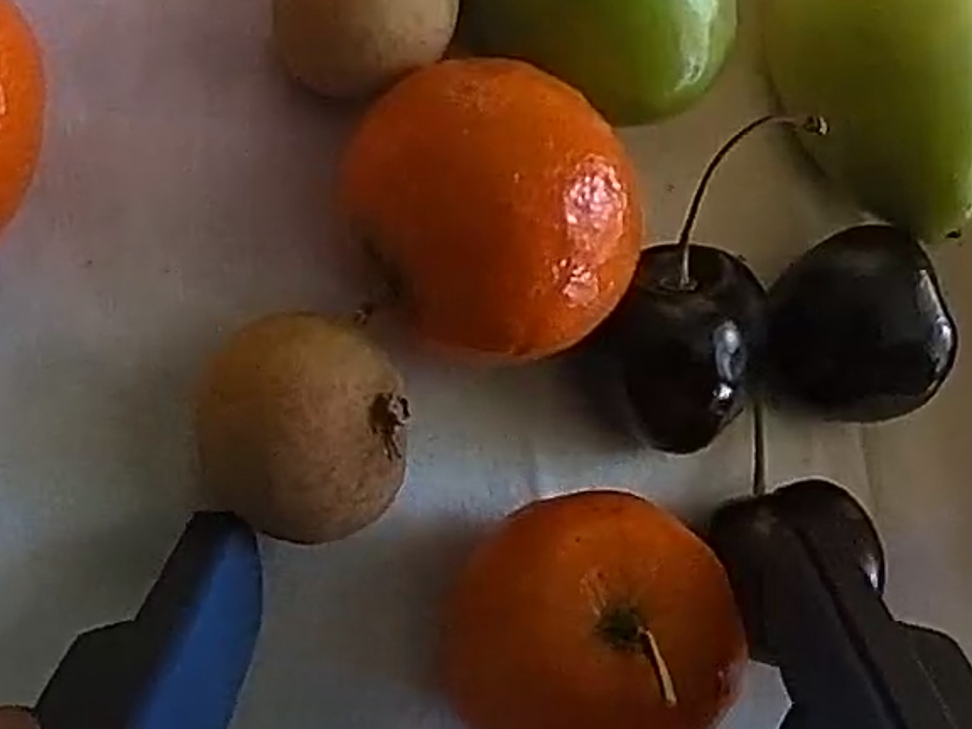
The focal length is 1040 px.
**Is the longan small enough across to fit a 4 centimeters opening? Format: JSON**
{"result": true}

